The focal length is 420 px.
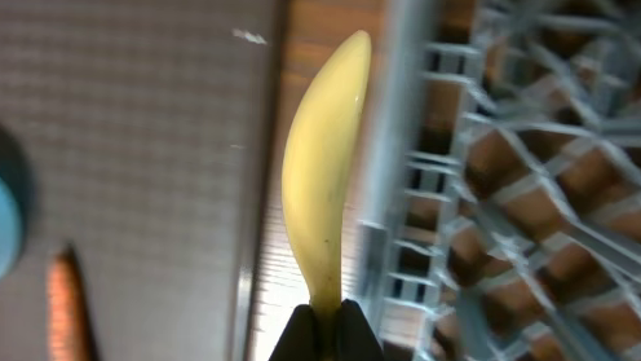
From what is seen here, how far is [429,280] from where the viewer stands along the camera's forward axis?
253mm

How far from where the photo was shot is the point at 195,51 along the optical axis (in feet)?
0.916

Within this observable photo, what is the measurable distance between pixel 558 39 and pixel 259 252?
0.219 m

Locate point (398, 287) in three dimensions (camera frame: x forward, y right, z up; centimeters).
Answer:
(25.6, 4.8, -6.5)

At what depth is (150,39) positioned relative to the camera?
0.285 meters

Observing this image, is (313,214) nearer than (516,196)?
Yes

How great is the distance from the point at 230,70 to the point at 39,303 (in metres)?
0.243

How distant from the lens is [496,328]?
0.260m

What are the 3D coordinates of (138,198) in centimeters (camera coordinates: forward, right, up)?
(30.0, -13.1, -1.3)

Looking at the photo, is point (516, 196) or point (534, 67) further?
point (516, 196)

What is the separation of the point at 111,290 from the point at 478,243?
26.5cm

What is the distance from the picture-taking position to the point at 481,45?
0.230 metres

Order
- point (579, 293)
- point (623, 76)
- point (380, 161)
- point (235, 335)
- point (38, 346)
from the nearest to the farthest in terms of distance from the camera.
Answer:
1. point (380, 161)
2. point (623, 76)
3. point (579, 293)
4. point (235, 335)
5. point (38, 346)

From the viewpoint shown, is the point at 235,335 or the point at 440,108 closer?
the point at 440,108

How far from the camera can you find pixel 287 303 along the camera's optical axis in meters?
0.286

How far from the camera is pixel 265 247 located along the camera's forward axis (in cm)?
28.5

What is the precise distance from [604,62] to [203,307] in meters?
0.288

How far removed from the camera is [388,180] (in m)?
0.164

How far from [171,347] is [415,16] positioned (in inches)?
11.07

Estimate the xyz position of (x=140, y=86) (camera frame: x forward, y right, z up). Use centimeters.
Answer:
(29.0, -12.5, 6.6)

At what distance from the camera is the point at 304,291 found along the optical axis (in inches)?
11.12

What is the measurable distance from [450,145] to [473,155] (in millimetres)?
16

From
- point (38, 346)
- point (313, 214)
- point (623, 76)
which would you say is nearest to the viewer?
point (313, 214)
